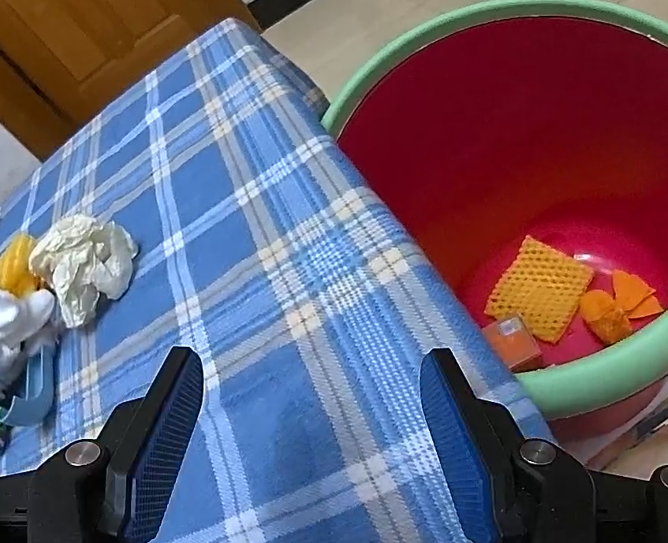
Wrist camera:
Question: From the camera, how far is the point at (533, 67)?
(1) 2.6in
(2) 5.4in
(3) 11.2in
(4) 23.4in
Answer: 3

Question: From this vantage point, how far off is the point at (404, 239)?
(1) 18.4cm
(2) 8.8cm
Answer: 1

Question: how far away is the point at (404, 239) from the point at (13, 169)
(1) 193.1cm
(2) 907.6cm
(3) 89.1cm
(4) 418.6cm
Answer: 1

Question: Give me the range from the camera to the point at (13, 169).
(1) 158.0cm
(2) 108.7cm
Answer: 1

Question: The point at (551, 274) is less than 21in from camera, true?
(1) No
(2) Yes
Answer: 2

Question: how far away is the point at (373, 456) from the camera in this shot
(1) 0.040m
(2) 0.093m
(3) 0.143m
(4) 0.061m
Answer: 3

